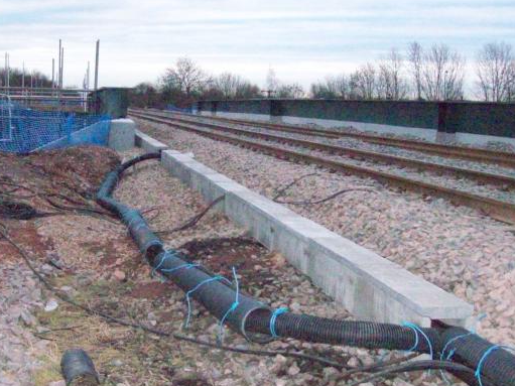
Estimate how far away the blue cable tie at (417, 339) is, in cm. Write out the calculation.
Endpoints: (402, 324), (432, 357)
True span ~ 29.9 cm
Apparent span = sqrt((432 - 402)**2 + (357 - 324)**2) = 45 px
Focal length ~ 710 px
Depth = focal length * true span / apparent span = 710 * 29.9 / 45 = 471.8 cm
